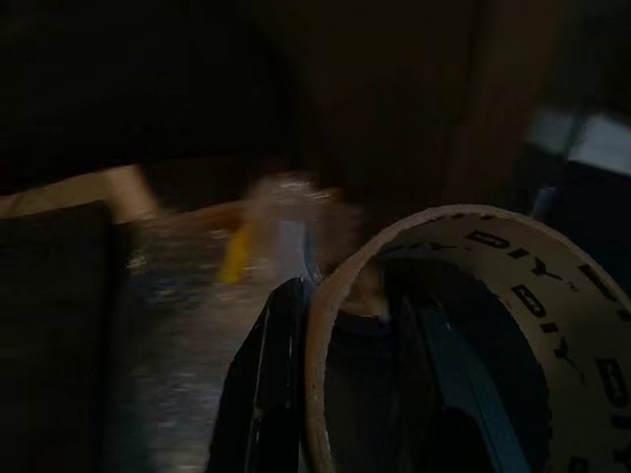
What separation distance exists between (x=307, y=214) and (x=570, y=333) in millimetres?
231

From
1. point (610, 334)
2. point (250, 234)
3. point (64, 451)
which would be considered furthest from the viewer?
point (250, 234)

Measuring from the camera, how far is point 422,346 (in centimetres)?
7.5

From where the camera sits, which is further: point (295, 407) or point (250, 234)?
point (250, 234)

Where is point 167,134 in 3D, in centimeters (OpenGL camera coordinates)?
(-15.1, 9.7, -40.7)

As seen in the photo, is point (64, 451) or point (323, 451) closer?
point (323, 451)

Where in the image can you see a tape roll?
(444, 296)

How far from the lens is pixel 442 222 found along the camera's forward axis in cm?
9.4

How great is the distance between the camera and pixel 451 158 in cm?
40.2

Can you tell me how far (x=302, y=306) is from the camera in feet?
0.288

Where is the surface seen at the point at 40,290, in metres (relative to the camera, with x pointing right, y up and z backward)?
(-0.201, -0.043, -0.293)

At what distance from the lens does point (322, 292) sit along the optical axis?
0.085 metres

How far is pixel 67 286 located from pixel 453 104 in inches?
13.79

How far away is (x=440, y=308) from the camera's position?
3.27 inches

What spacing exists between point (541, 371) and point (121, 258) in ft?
1.004

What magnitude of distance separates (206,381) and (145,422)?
4.4 centimetres

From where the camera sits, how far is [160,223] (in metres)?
0.343

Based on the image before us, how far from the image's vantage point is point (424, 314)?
80 mm
